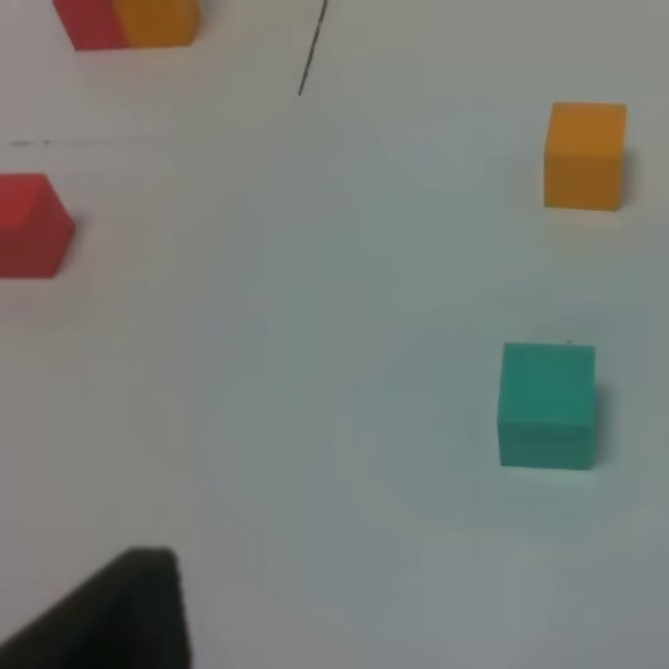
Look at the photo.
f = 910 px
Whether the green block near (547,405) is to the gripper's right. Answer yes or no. yes
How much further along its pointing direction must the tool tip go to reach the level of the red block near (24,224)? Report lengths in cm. About 37.8 cm.
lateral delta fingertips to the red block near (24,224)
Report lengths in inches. It's 8.6 in left.
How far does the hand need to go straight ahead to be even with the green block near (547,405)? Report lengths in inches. Estimated 9.8 in.
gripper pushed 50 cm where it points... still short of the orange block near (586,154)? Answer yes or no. no
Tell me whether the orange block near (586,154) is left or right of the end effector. It's right for the orange block near (586,154).
